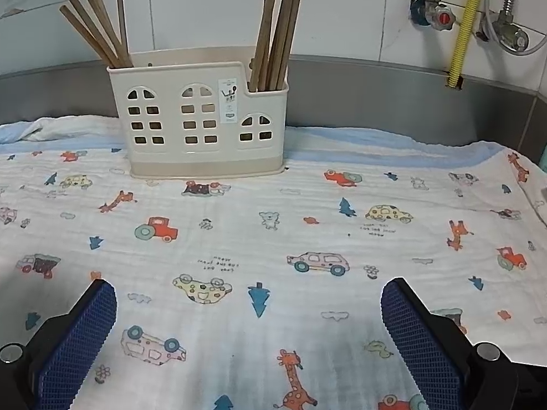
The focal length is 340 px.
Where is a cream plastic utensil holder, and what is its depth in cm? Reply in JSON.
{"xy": [187, 124], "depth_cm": 36.7}
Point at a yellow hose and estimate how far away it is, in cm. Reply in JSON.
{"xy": [461, 52], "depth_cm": 40.3}
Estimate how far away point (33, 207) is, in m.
0.364
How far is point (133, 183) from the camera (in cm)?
40.3
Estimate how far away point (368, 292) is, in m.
0.272
